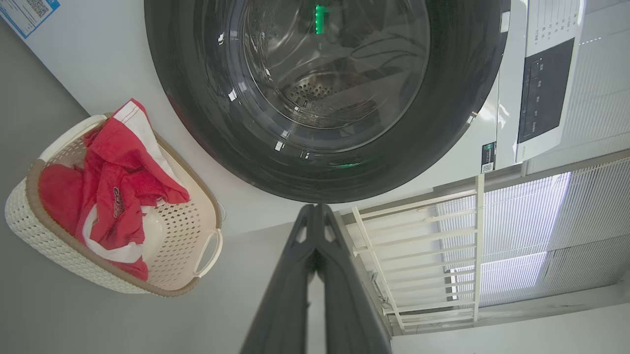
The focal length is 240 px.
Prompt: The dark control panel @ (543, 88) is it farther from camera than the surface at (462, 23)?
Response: yes

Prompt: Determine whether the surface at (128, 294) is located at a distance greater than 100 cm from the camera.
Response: no

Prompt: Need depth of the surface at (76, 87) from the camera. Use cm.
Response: 40.2 cm

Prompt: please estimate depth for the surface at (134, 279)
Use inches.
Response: 12.9 in

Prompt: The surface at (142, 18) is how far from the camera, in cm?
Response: 33.0 cm

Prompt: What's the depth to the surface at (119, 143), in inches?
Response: 14.2 in

